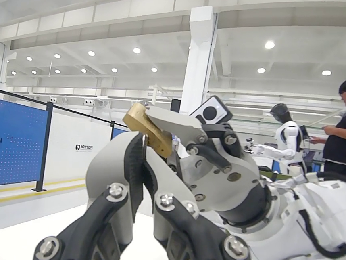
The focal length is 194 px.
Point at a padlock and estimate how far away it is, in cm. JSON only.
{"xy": [148, 130], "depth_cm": 14.5}
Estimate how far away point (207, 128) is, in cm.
16.2
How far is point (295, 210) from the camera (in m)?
0.189
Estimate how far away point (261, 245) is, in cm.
21.1
